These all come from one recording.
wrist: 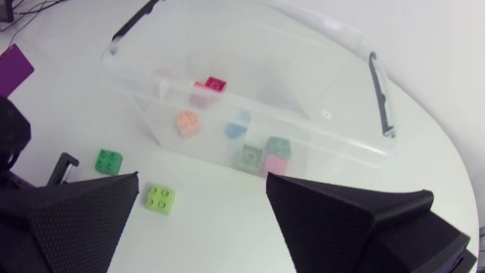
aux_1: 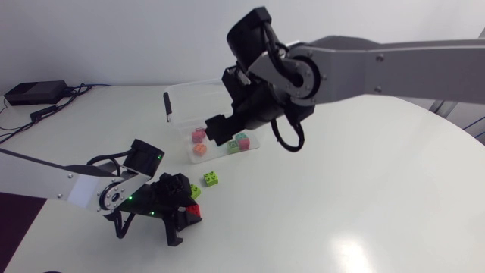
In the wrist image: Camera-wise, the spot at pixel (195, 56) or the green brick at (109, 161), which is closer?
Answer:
Depth-wise, of the spot at pixel (195, 56) and the green brick at (109, 161), the nearer is the green brick at (109, 161).
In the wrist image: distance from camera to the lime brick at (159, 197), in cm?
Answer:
The range from the camera to the lime brick at (159, 197) is 26.2 centimetres.
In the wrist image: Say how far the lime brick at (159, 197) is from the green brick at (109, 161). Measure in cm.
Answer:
The lime brick at (159, 197) and the green brick at (109, 161) sit about 9.0 centimetres from each other.
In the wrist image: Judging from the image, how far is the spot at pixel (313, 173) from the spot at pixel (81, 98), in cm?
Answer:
As the crow flies, the spot at pixel (313, 173) to the spot at pixel (81, 98) is 40.0 centimetres.
